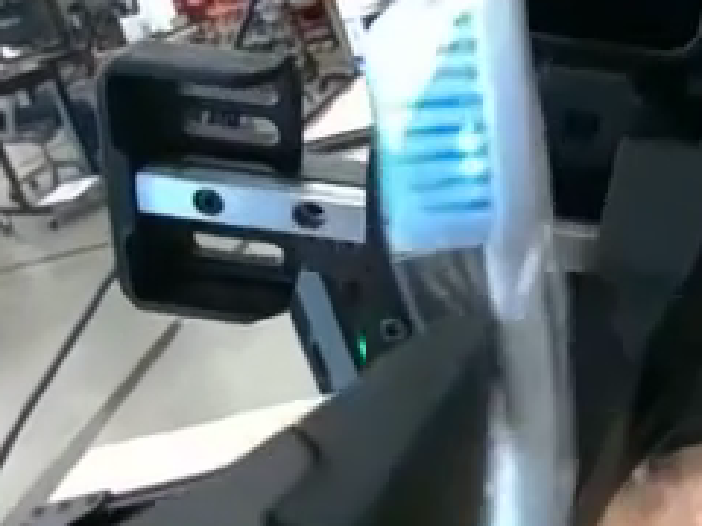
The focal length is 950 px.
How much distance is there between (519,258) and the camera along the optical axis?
0.095m

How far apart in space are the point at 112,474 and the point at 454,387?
736 mm

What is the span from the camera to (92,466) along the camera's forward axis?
32.18 inches

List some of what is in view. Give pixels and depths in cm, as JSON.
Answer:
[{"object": "wrapped blue-bristled toothbrush", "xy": [472, 191], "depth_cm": 9.4}]

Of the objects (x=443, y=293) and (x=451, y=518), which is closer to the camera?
(x=451, y=518)

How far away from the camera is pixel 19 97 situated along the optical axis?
526.5cm

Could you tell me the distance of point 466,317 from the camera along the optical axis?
9.9 cm

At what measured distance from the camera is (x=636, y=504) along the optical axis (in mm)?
531

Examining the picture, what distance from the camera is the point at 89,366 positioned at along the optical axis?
3.753 meters

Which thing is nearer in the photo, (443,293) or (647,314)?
(443,293)

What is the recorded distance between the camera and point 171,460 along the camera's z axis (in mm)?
777

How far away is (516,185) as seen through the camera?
93 millimetres

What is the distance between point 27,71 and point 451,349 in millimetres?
5479

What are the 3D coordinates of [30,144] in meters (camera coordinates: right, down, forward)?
(-1.579, -0.617, 5.310)

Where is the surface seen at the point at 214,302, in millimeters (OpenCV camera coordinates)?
(-28, 8, 221)

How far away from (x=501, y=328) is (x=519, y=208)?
1.3 centimetres

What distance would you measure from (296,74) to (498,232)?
0.370 feet

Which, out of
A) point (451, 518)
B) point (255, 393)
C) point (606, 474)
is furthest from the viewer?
point (255, 393)
